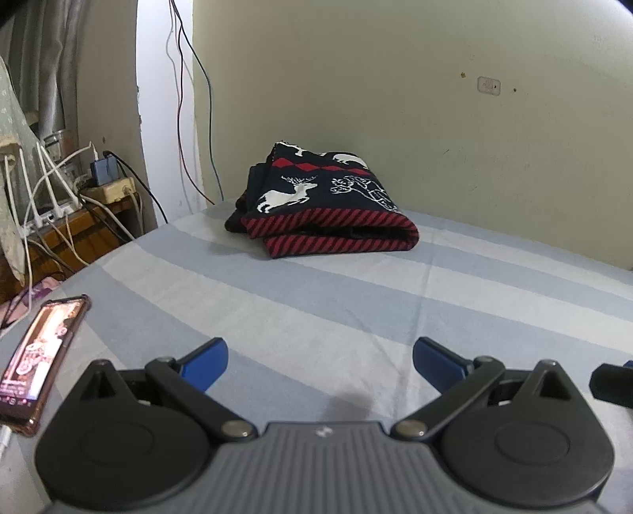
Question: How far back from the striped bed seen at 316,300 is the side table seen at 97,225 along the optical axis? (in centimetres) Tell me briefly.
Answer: Just about 21.1cm.

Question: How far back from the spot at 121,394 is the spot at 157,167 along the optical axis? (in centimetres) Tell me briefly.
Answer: Just about 43.5cm.

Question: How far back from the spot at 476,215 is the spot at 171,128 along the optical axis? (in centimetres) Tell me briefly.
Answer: Just about 6.7cm.

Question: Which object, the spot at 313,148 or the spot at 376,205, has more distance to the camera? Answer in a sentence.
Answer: I think the spot at 313,148.

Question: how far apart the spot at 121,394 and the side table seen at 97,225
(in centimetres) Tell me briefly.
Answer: Close to 57.0cm.

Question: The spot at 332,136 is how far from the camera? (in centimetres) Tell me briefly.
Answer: Maybe 46.3cm.

